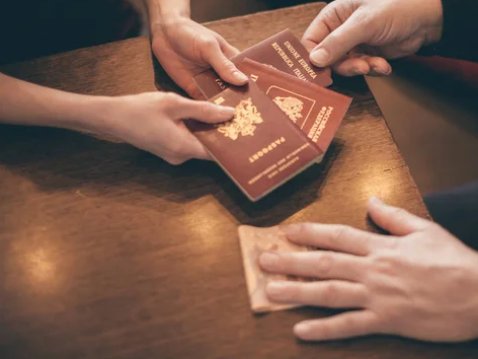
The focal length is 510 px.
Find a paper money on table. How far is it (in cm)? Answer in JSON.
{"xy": [252, 268], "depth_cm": 39.4}
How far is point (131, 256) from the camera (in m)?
0.40
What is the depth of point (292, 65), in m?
0.47
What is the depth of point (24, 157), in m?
0.44
